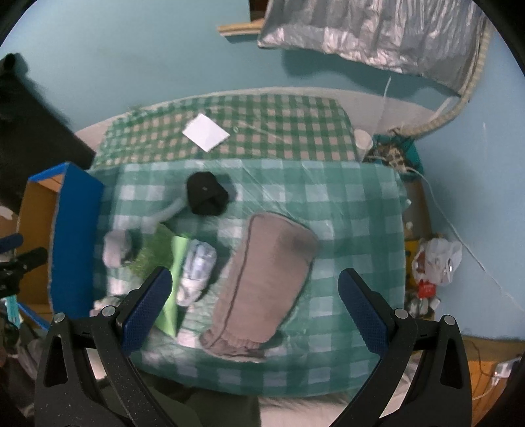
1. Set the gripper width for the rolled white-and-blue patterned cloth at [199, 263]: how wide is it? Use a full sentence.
The rolled white-and-blue patterned cloth at [199, 263] has a width of 3.7 cm.
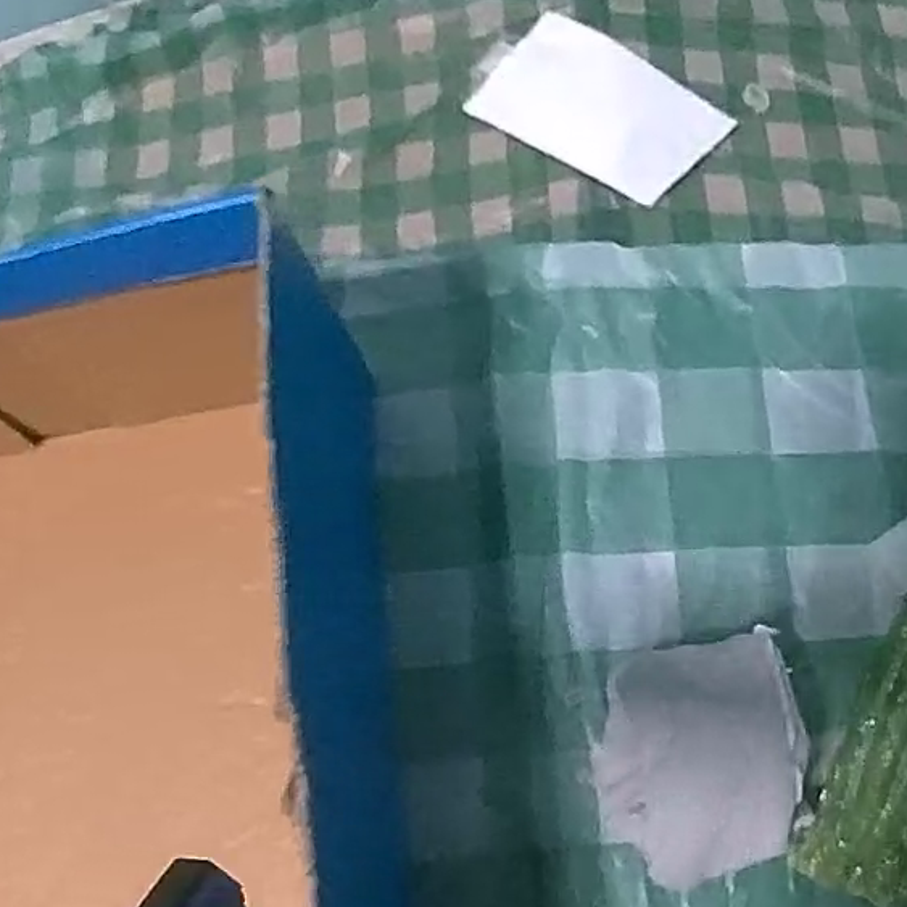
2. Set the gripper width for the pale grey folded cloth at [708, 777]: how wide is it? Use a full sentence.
The pale grey folded cloth at [708, 777] has a width of 6.3 cm.
